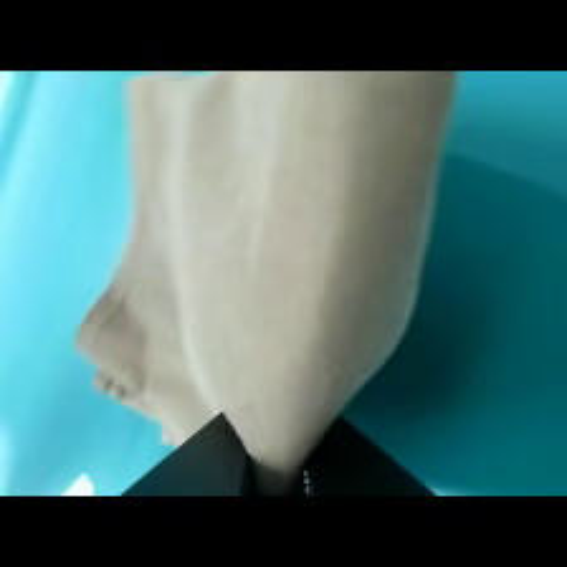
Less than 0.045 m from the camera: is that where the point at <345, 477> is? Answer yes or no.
No
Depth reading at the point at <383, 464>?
0.116 m
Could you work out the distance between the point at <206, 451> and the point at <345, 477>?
0.030 m
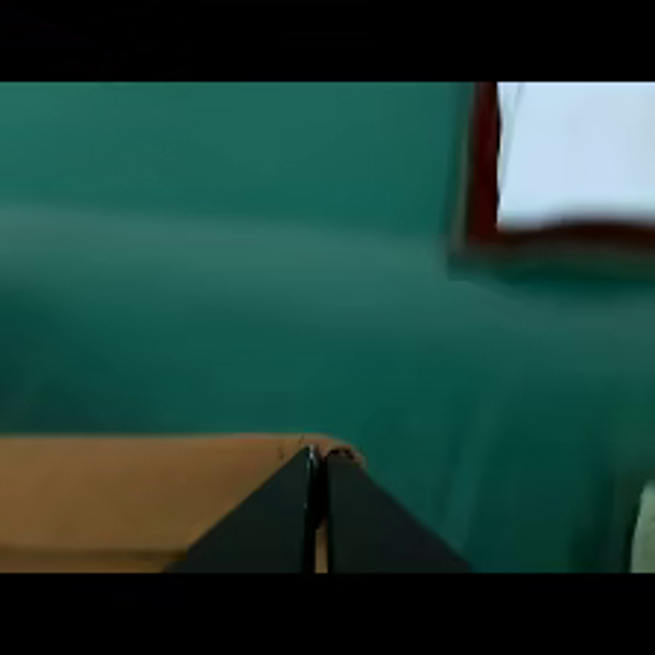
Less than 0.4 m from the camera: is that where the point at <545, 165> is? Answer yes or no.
No
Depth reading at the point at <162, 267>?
0.727 m
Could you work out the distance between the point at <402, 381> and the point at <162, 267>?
0.292 m
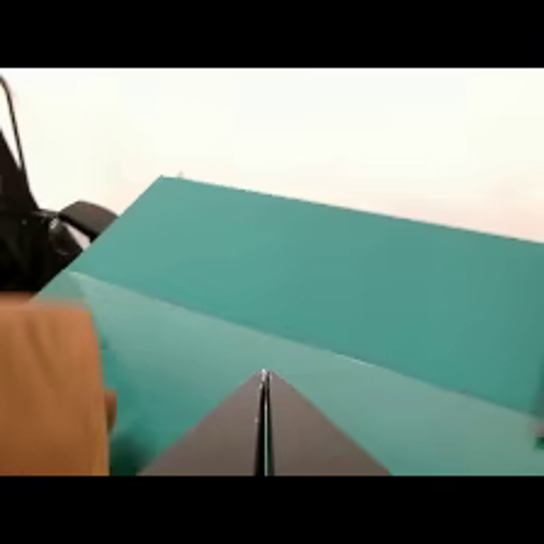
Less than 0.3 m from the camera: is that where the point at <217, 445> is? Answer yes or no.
Yes
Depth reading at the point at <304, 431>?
0.124 m
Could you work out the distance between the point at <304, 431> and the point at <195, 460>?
0.027 m
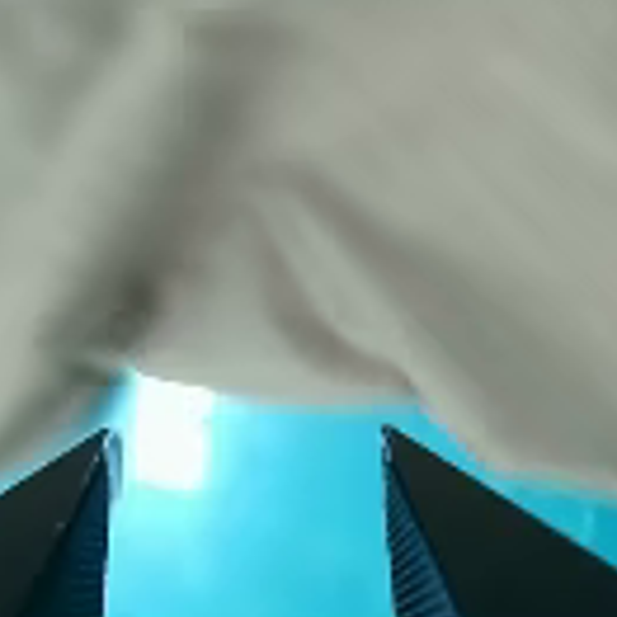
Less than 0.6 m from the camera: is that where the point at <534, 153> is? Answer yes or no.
Yes
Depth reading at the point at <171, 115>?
0.326 m
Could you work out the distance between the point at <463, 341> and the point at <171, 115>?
0.110 m
